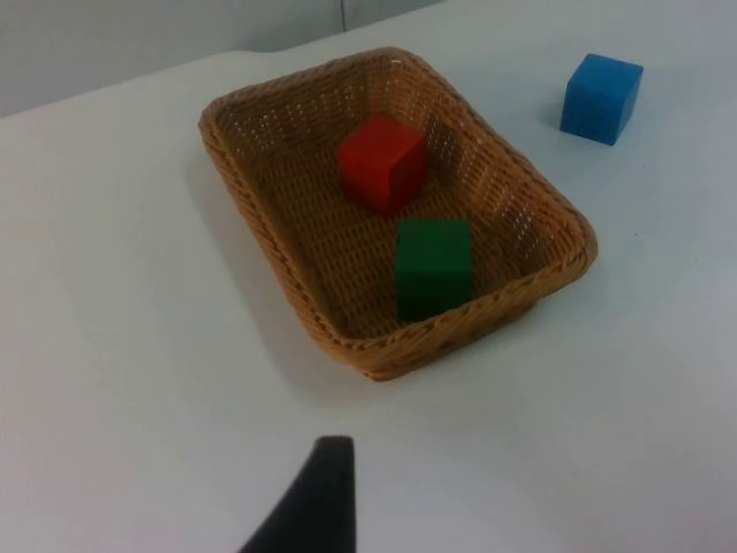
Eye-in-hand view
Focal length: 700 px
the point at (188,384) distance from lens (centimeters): 47
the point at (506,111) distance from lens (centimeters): 65
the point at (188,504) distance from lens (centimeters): 42
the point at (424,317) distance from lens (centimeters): 47
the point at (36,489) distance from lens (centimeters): 43
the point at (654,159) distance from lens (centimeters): 60
